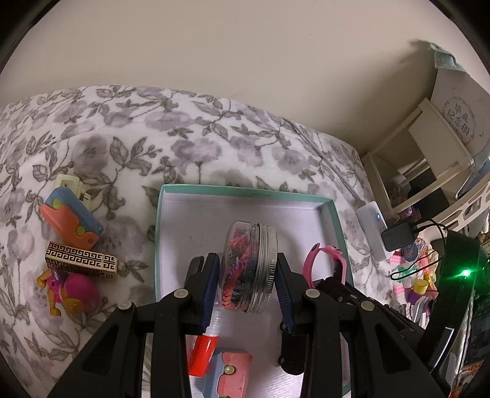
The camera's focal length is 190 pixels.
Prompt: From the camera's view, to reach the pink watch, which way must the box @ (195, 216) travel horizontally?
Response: Right.

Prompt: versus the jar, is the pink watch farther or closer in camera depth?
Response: Farther.

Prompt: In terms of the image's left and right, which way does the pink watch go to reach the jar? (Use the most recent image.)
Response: Left.

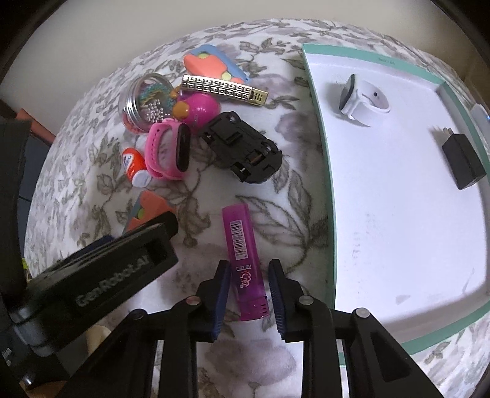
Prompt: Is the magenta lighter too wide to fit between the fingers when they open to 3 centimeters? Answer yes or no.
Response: No.

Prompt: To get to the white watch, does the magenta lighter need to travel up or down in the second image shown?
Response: Up.

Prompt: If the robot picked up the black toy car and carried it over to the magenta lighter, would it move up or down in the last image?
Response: Down.

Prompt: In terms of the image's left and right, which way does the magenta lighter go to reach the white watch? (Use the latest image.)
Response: Right.

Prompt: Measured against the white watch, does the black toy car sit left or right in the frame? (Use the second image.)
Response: Left.

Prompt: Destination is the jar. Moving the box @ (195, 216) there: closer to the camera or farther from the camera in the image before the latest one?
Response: Closer.

